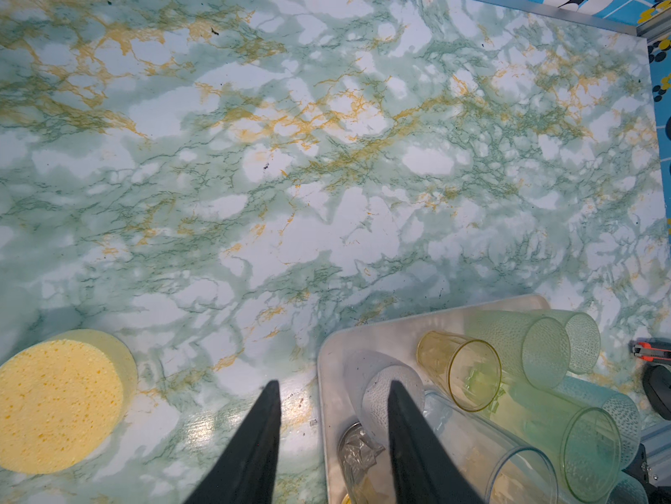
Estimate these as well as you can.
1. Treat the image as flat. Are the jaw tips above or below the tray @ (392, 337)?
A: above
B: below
B
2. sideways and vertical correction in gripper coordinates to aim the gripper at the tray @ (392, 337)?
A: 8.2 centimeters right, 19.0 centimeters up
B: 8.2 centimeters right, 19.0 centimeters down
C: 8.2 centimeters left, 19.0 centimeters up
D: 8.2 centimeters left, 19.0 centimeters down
B
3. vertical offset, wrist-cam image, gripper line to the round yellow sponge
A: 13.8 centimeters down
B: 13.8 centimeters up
A
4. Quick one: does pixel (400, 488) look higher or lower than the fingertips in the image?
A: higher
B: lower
B
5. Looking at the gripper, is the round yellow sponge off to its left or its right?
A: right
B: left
B
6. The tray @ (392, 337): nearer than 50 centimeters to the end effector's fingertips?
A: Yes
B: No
A
